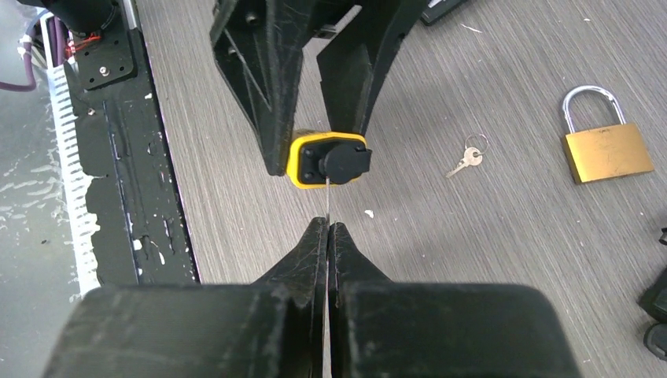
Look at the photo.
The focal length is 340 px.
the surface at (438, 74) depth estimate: 37.8 cm
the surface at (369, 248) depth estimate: 34.5 cm
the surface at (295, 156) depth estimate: 17.9 cm
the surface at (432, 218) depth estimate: 34.5 cm
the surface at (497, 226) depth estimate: 33.6 cm
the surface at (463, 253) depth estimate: 33.4 cm
